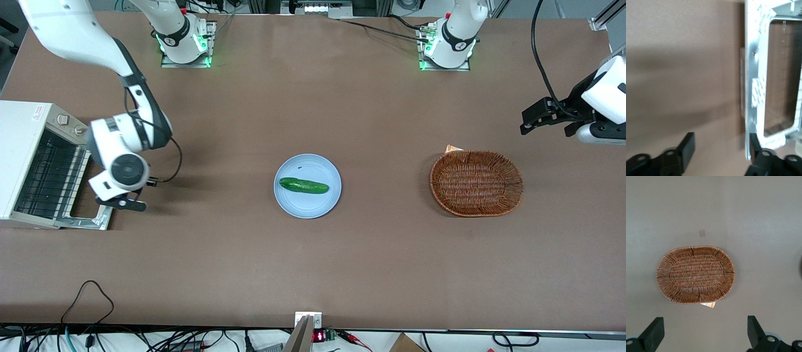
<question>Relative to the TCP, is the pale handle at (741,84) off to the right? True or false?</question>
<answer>True</answer>
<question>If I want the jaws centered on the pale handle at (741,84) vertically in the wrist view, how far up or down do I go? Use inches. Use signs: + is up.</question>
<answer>1.8</answer>
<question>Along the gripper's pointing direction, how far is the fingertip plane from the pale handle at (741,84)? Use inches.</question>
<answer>4.7</answer>
